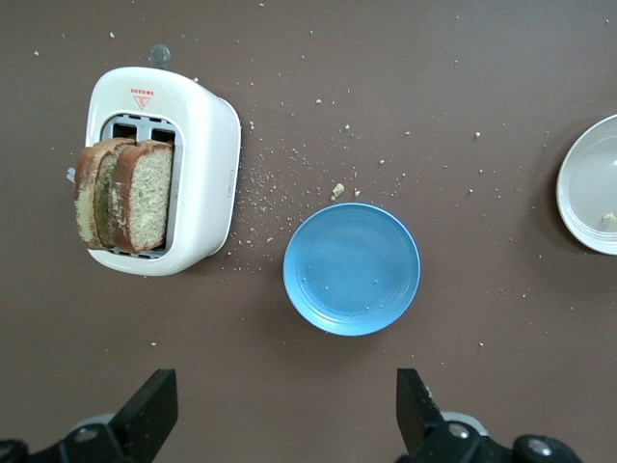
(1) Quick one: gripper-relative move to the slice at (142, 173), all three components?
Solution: 15 cm left / 10 cm up / 19 cm forward.
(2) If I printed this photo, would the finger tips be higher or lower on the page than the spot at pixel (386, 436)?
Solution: Higher.
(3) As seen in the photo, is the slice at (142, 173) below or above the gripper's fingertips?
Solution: Above.
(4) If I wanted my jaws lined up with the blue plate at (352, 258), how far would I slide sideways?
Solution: 7 cm right.
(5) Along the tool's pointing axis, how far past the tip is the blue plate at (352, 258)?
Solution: About 39 cm.
